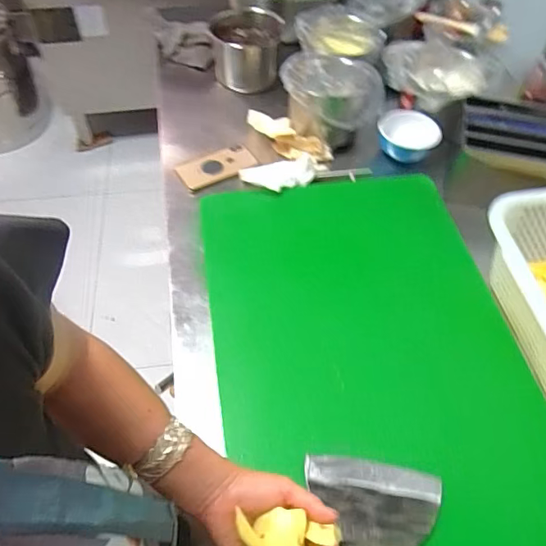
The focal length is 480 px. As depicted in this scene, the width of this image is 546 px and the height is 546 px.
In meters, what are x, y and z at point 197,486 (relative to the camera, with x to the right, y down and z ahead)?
(-0.067, 0.192, 0.430)

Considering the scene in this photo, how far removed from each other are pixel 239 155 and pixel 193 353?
0.391 metres

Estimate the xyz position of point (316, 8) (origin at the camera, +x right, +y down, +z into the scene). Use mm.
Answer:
(88, -538, 974)

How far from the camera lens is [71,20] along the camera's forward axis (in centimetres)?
153.9

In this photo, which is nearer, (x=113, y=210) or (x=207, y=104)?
(x=207, y=104)

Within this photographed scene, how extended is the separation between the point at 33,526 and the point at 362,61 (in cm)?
90.0

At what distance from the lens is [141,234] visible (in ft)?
6.684

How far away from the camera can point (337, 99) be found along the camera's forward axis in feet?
2.680

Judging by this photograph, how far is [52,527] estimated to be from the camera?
0.211 m

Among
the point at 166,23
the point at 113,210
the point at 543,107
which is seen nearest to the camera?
the point at 543,107

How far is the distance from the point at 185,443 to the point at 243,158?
0.559m

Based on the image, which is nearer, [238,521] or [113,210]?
[238,521]

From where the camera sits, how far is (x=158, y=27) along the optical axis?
3.647ft

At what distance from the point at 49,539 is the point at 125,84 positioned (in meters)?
1.731

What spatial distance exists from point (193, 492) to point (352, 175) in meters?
0.587

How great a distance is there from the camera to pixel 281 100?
96.2 cm

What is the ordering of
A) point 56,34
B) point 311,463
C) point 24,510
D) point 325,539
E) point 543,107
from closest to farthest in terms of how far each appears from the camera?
point 24,510, point 325,539, point 311,463, point 543,107, point 56,34

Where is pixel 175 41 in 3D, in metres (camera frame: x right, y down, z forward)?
(-0.217, -0.513, 1.060)

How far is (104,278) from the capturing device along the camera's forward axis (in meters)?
2.302

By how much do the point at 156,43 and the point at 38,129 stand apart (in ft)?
3.468

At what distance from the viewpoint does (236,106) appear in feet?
5.383

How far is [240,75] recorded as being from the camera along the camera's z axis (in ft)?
3.264

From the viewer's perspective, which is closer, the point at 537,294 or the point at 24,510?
the point at 24,510
